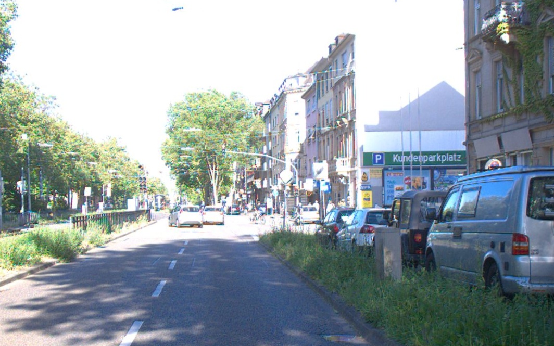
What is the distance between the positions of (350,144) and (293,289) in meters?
52.9

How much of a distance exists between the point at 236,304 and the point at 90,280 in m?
4.78

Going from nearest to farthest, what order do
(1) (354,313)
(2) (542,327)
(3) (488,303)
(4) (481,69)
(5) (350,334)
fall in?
(2) (542,327) → (3) (488,303) → (5) (350,334) → (1) (354,313) → (4) (481,69)

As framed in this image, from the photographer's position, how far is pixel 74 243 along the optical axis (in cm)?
2370

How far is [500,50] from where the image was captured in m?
33.7

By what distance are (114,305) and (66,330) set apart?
2638 millimetres

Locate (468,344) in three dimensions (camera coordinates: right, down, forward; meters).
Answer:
(1.65, 1.41, 7.27)

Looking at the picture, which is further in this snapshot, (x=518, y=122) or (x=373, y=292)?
(x=518, y=122)

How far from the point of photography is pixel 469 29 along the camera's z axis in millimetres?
39023

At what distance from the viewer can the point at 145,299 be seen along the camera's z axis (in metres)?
13.9

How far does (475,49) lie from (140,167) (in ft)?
115

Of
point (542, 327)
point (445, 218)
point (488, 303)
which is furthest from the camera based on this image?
point (445, 218)

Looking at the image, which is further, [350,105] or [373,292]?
[350,105]

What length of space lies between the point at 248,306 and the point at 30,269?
6937 mm

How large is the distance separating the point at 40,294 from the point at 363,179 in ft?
172

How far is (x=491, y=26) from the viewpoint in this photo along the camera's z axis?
33014 millimetres

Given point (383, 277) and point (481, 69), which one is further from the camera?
point (481, 69)

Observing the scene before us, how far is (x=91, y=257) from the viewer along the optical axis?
24.0m

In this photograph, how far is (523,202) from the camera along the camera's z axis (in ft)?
38.0

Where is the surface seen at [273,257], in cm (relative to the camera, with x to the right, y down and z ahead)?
(-10, 245, 2563)

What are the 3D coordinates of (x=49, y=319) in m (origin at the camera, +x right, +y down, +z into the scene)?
(-3.08, 1.89, 11.16)

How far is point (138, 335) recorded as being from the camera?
9.94 metres

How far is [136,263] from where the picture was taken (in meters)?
22.0
